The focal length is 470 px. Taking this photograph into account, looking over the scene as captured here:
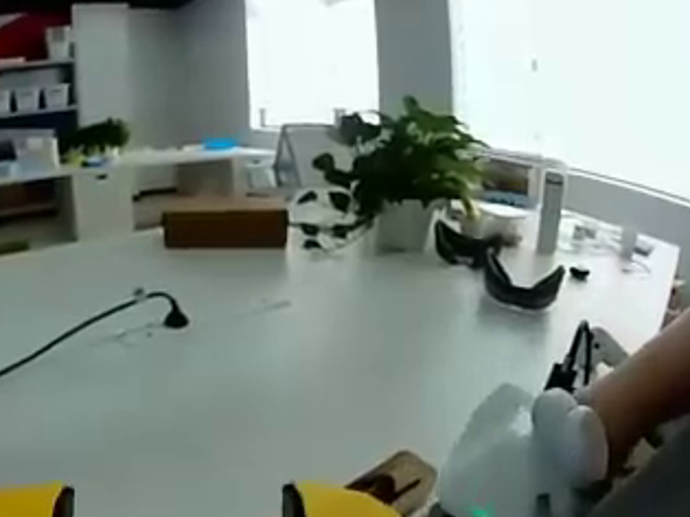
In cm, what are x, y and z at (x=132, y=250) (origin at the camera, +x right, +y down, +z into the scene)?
(-50.2, -2.0, 102.1)

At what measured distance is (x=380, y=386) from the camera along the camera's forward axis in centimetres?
57.3

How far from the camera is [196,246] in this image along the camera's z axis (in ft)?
3.539

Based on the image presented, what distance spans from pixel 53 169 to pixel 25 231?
5.050 feet

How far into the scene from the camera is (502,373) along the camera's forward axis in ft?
2.033

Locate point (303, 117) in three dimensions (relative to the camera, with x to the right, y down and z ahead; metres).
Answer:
(-0.351, -1.350, 4.330)

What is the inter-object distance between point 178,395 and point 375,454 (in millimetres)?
242

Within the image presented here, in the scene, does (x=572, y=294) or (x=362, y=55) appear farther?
(x=362, y=55)

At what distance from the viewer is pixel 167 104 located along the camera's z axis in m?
6.177

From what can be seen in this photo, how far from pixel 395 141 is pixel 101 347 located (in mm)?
809

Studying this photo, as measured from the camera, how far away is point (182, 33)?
5984 mm

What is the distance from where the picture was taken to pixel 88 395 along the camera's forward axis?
1.562 ft

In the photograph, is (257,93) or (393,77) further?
(257,93)

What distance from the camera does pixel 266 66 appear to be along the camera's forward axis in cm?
465.6

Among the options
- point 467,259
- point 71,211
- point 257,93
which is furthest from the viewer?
point 257,93

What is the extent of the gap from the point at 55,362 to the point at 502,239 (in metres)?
1.082

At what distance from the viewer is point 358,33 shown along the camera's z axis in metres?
3.545

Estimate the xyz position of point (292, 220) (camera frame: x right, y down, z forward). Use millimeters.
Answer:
(-130, -95, 1149)

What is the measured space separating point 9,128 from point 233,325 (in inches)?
231.76

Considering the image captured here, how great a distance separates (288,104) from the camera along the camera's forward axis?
4475 mm

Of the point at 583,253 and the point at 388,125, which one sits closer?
the point at 388,125

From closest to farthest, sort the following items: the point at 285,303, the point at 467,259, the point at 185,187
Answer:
the point at 285,303, the point at 467,259, the point at 185,187

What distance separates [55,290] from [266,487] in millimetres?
632
